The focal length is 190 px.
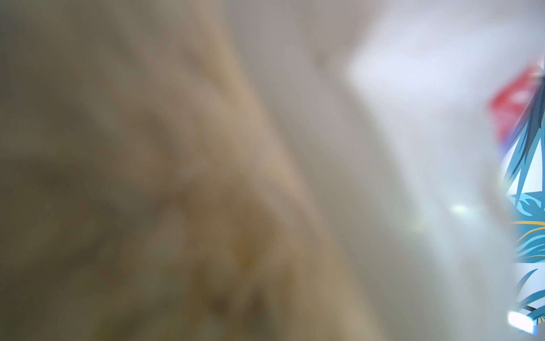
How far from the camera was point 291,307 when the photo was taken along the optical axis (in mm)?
115

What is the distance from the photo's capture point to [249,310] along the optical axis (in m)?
0.067

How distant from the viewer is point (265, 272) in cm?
11.7

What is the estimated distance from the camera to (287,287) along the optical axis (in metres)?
0.120

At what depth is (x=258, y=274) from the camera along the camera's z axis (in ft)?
0.373

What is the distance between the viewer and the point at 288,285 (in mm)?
121
